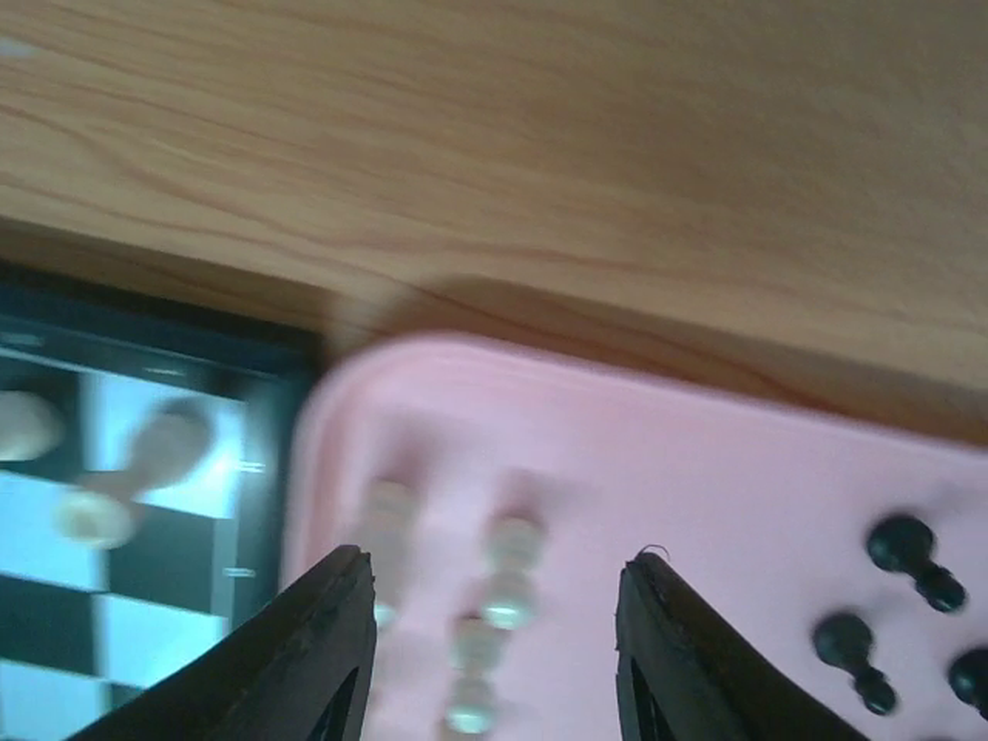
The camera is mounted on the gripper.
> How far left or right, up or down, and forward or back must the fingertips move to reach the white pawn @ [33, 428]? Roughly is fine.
0.10 m left, 0.00 m up, 0.04 m forward
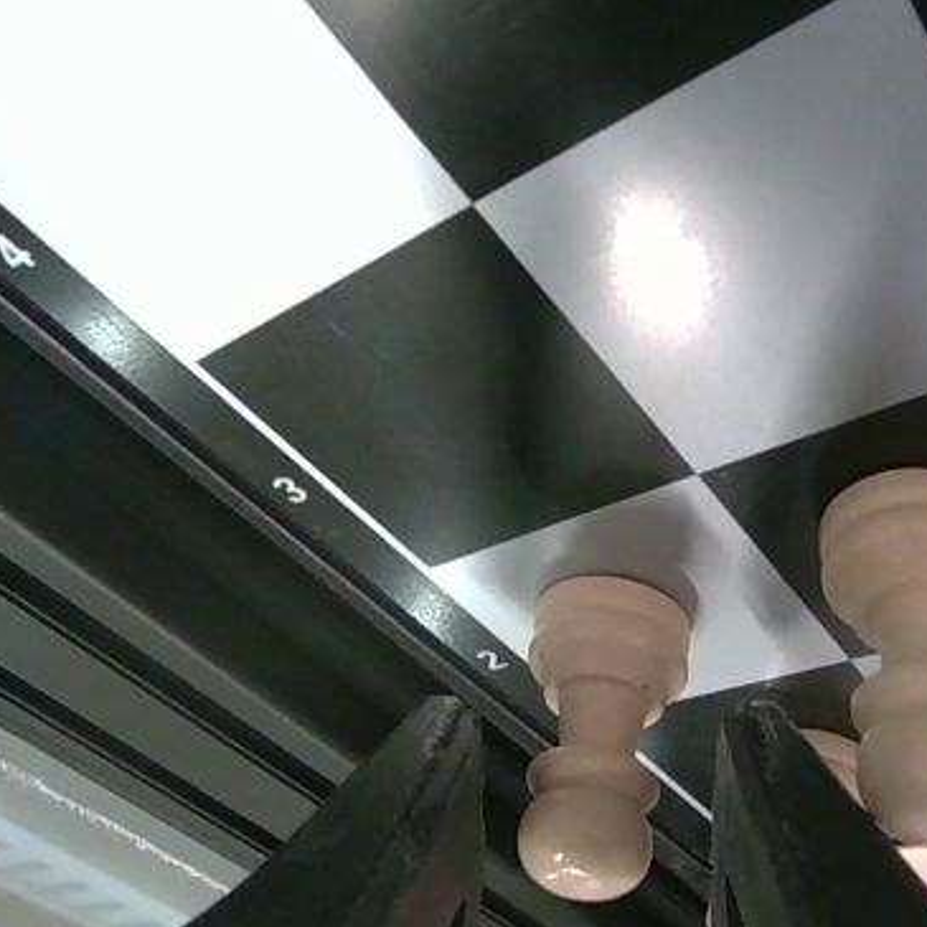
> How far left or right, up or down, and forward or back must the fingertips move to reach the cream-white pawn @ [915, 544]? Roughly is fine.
0.02 m right, 0.03 m up, 0.00 m back
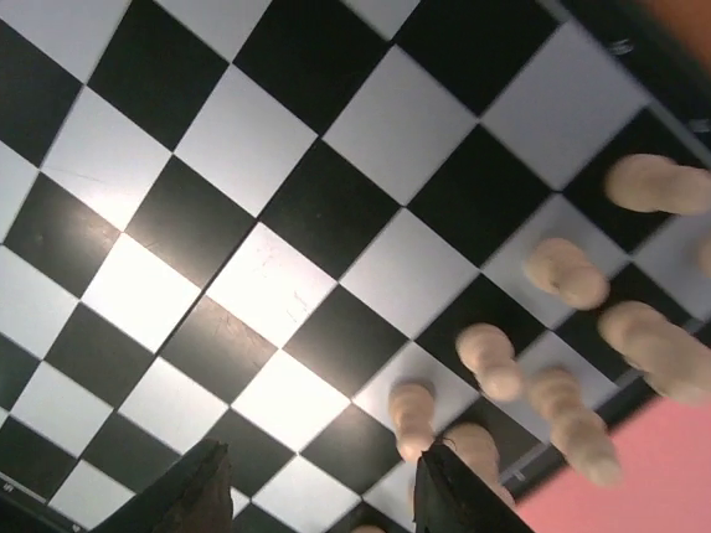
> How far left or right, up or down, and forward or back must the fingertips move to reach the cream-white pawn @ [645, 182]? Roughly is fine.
0.08 m right, 0.04 m up, 0.06 m forward
